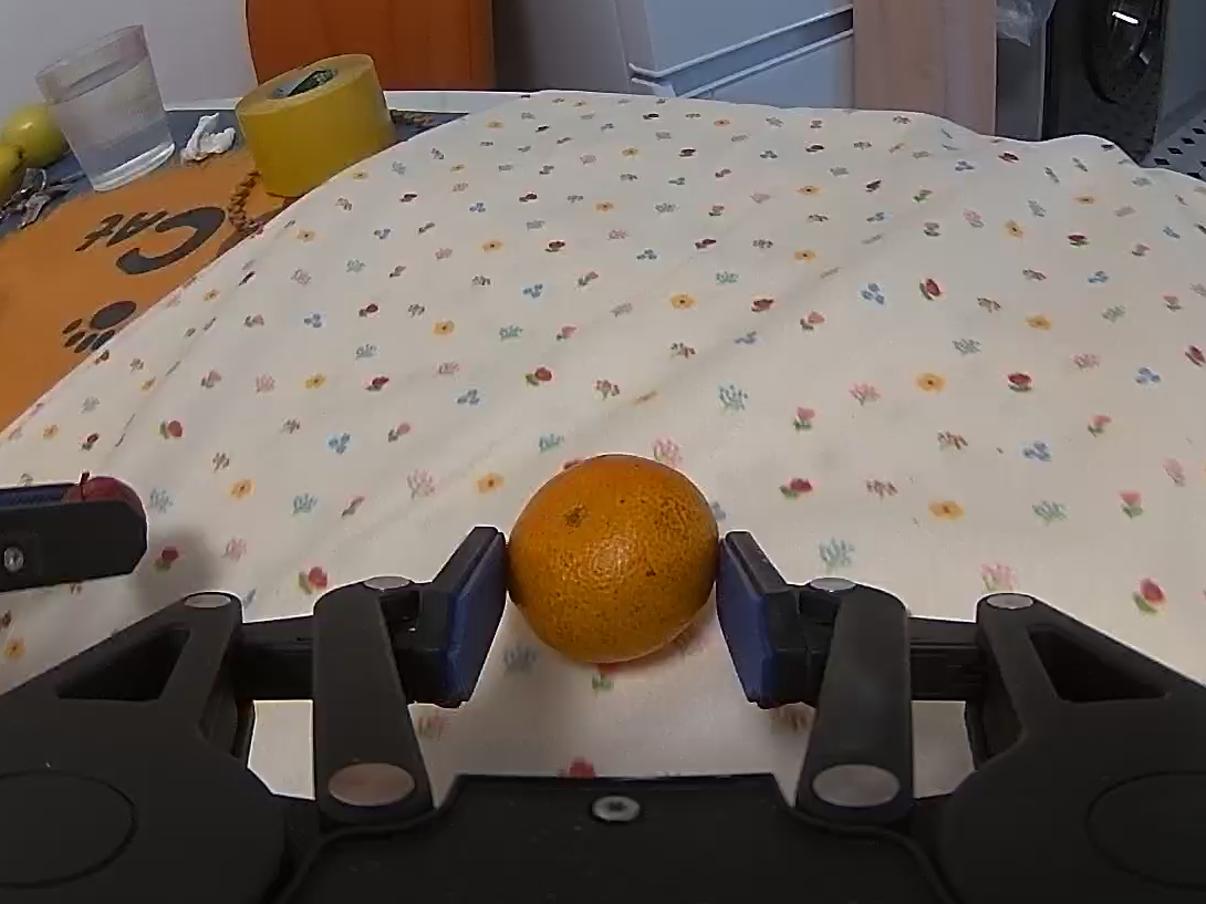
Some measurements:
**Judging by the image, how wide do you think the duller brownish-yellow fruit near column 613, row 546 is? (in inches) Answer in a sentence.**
The true width of the duller brownish-yellow fruit near column 613, row 546 is 1.5 inches.

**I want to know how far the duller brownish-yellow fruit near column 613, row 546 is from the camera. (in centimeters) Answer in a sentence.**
The camera is separated from the duller brownish-yellow fruit near column 613, row 546 by 13.4 centimeters.

